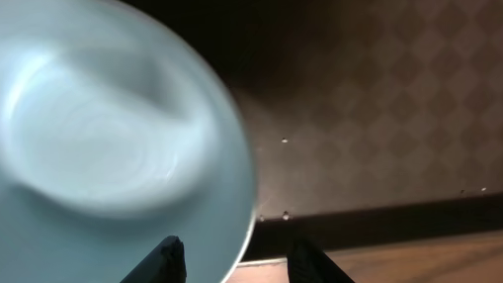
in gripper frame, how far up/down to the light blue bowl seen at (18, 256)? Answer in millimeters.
It's 26 millimeters down.

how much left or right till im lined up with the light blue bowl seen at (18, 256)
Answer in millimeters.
Roughly 85 millimeters left.

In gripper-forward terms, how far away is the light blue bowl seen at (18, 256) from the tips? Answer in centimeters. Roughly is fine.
I'd say 2 centimeters.

